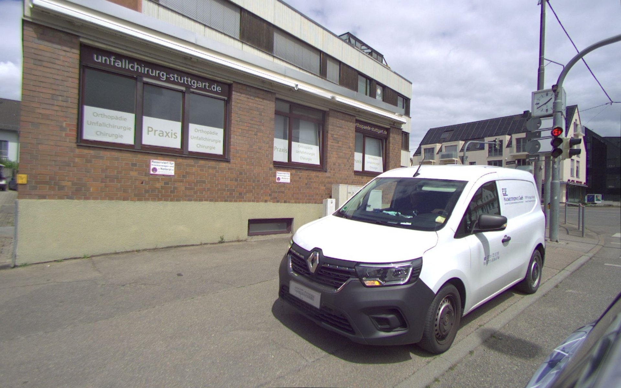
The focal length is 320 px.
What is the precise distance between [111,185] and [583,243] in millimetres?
11549

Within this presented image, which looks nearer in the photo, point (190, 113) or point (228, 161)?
point (190, 113)

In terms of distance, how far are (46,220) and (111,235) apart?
1.01 meters

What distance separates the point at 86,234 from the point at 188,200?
76.3 inches

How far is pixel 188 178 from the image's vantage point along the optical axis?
702 cm

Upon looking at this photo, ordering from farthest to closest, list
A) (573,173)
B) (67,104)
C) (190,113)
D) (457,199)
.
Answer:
(573,173)
(190,113)
(67,104)
(457,199)

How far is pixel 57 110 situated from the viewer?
18.1ft

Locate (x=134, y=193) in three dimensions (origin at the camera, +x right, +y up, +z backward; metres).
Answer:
(-3.38, -0.05, -6.32)

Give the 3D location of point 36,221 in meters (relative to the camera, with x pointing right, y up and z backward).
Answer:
(-4.51, -0.50, -5.36)

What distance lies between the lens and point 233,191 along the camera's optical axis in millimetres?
7738

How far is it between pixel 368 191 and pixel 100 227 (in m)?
4.95

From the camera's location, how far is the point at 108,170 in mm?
6047

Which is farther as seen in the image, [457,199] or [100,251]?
[100,251]

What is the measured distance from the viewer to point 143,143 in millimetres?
6550

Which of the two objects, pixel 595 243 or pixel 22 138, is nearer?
pixel 22 138

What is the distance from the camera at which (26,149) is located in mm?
5264

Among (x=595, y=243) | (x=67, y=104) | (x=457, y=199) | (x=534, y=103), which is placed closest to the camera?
(x=457, y=199)

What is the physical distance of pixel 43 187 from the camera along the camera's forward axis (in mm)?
5403

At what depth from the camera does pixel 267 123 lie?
8.32 m

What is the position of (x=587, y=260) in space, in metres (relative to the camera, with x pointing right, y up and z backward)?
(6.01, -1.45, -6.86)

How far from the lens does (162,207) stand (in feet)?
21.9

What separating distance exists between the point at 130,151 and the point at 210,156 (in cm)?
172

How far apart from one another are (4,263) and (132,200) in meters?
2.09
